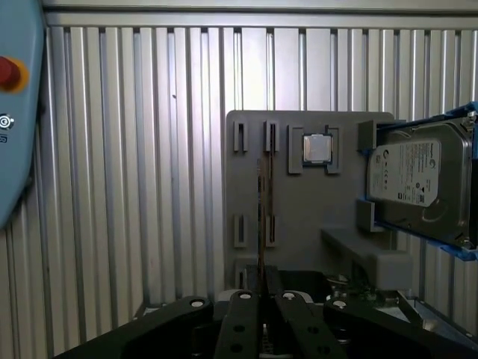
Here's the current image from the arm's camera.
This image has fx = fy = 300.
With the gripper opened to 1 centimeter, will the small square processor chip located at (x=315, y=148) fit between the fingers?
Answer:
no
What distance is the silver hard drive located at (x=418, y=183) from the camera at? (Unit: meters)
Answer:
I'd estimate 0.264 meters.
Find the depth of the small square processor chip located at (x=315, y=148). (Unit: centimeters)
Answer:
Roughly 34.2 centimeters from the viewpoint.
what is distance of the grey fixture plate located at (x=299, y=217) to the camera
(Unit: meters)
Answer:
I'd say 0.358 meters.
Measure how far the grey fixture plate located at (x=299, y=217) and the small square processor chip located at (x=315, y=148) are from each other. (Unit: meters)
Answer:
Best guess: 0.084 meters.
